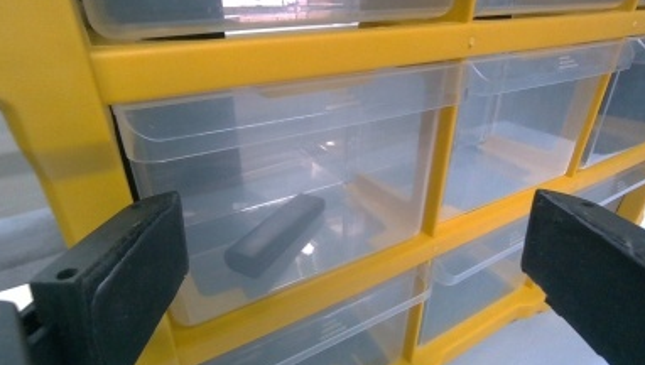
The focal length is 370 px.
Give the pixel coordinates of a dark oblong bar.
x=276, y=234
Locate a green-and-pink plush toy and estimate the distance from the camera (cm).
not in view
